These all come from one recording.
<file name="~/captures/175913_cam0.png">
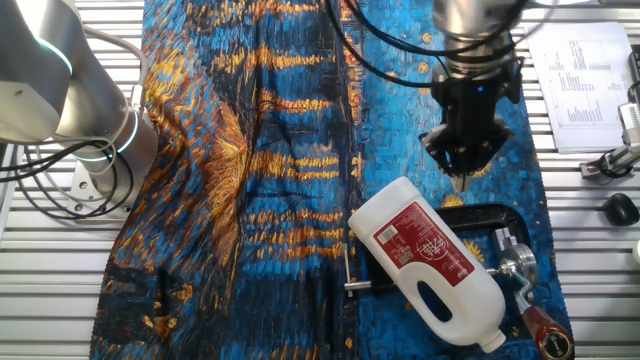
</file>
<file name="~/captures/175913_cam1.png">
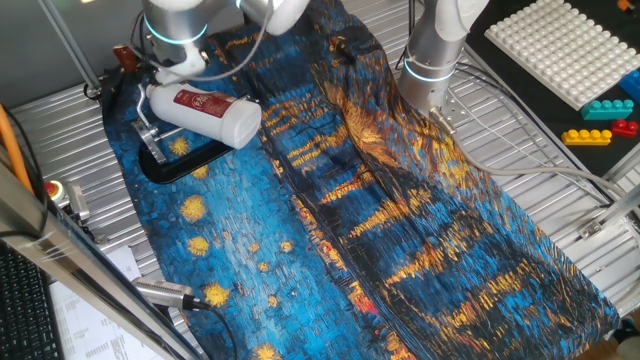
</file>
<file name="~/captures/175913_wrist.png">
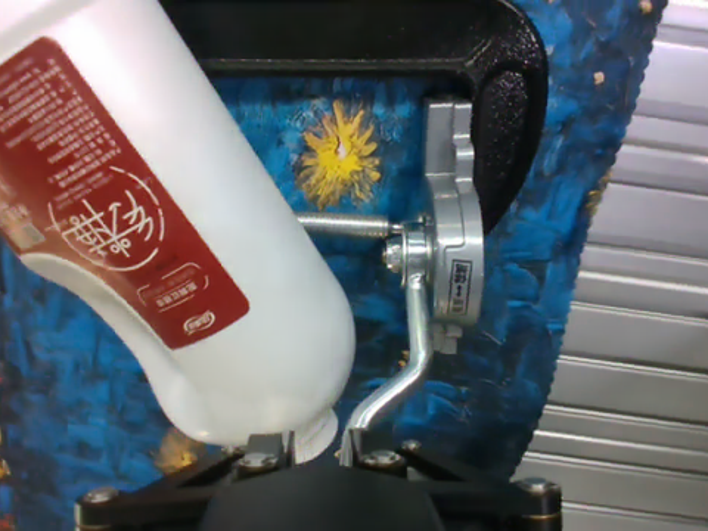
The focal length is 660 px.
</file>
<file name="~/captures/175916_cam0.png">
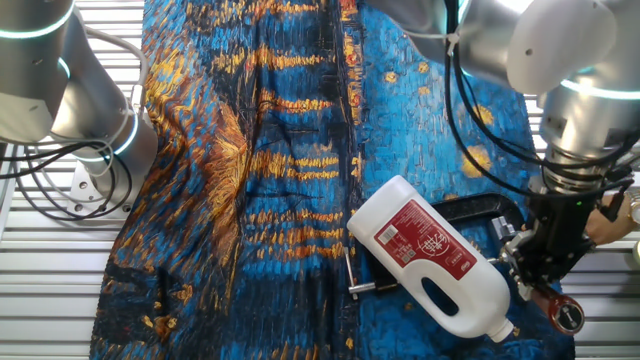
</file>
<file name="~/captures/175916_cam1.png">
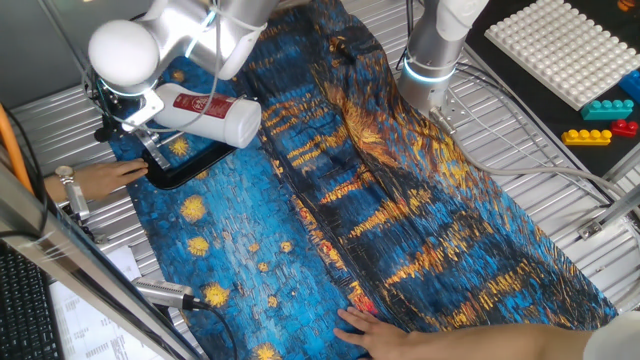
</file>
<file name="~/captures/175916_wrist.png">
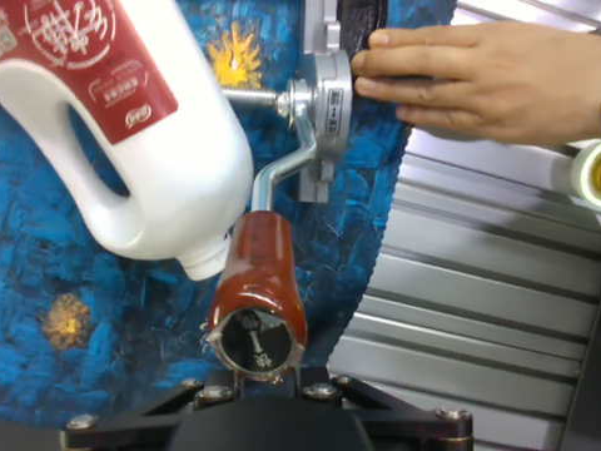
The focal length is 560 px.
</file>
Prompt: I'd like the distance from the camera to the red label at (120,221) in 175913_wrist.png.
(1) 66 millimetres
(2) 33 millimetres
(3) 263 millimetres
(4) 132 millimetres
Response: (3) 263 millimetres

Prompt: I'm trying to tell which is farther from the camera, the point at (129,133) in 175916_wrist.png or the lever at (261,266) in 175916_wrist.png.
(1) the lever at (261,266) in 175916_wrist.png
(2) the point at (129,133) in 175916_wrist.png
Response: (2) the point at (129,133) in 175916_wrist.png

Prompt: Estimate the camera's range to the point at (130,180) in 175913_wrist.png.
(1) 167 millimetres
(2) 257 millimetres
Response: (2) 257 millimetres

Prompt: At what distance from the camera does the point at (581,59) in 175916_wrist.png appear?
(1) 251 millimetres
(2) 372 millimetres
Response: (2) 372 millimetres

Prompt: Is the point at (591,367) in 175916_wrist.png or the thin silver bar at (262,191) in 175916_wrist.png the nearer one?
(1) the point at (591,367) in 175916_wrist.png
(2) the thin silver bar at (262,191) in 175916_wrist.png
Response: (2) the thin silver bar at (262,191) in 175916_wrist.png

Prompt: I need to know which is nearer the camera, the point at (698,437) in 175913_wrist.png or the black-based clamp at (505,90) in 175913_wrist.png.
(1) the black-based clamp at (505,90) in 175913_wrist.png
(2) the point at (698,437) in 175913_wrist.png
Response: (1) the black-based clamp at (505,90) in 175913_wrist.png

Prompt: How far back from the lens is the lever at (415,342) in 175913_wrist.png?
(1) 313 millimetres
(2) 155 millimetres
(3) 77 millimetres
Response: (1) 313 millimetres

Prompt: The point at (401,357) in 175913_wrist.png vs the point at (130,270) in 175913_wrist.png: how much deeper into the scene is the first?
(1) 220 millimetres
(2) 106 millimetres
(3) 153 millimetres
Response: (3) 153 millimetres

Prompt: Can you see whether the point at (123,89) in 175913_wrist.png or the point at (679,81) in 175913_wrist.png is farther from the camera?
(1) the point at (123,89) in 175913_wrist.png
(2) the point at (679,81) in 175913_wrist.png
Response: (2) the point at (679,81) in 175913_wrist.png

